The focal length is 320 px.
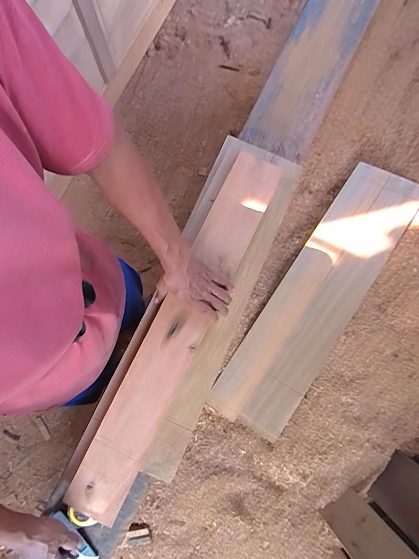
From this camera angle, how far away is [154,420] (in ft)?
1.90

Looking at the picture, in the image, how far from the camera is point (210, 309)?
2.093ft

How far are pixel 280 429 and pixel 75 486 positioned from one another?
0.49m

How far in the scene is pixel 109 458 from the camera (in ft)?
1.80

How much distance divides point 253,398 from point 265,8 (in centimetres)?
206.5

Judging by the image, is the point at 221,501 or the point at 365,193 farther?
the point at 365,193

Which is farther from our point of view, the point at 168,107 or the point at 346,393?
the point at 168,107

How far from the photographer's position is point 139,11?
158.1 centimetres

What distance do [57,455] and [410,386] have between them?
47.18 inches

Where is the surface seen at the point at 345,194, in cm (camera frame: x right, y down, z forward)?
(37.5, -22.7, 102.0)

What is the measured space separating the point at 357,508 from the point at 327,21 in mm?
1269

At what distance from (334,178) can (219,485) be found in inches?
37.45

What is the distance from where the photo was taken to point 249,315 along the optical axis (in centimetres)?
92.3

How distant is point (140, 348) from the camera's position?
0.63 meters

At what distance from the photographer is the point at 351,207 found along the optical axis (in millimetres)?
1006

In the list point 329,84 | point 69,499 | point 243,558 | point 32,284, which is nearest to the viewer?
point 32,284

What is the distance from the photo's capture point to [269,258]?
100.9 centimetres

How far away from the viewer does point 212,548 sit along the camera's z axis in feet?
2.47

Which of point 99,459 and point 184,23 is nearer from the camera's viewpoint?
point 99,459

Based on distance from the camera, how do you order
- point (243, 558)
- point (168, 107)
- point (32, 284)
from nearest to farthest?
1. point (32, 284)
2. point (243, 558)
3. point (168, 107)

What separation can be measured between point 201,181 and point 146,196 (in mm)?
1170

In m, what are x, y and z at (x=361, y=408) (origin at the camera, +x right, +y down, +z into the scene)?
(0.391, 0.348, 0.864)

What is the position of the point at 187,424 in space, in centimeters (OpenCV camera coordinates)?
(-4.9, 31.3, 65.1)
